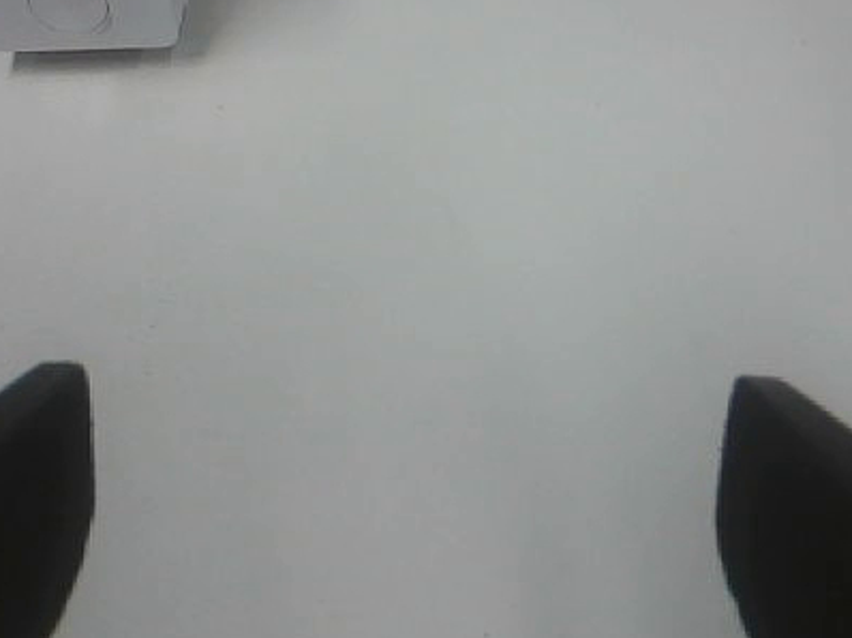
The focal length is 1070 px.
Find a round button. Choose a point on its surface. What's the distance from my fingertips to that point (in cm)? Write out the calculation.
Where the fingertips would meet: at (418, 445), depth: about 12.0 cm
Round button: at (65, 3), depth: about 49.6 cm
Ahead = object depth - fingertip depth = 49.6 - 12.0 = 37.6 cm
Right of the fingertips: about -16.2 cm
Down from the fingertips: about -10.7 cm
Total distance = sqrt(ahead^2 + right^2 + down^2) = sqrt(37.6^2 + (-16.2)^2 + (-10.7)^2) = 42.3 cm
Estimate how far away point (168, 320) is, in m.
0.428
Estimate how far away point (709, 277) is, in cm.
44.1
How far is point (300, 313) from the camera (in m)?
0.430
